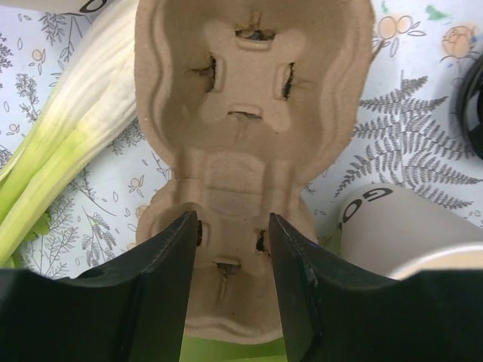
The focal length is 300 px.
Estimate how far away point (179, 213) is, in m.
0.172
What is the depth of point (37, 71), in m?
0.221
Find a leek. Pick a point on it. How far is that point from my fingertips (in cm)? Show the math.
Where the fingertips would meet: pixel (232, 219), depth ≈ 14.9 cm
Leek: pixel (68, 143), depth ≈ 20.0 cm
Ahead = object depth - fingertip depth = 20.0 - 14.9 = 5.1 cm
Right of the fingertips ≈ -11.3 cm
Down from the fingertips ≈ -4.5 cm
Distance = √(ahead² + right² + down²) = √(5.1² + (-11.3)² + (-4.5)²) = 13.2 cm
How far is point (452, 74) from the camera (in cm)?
18.7
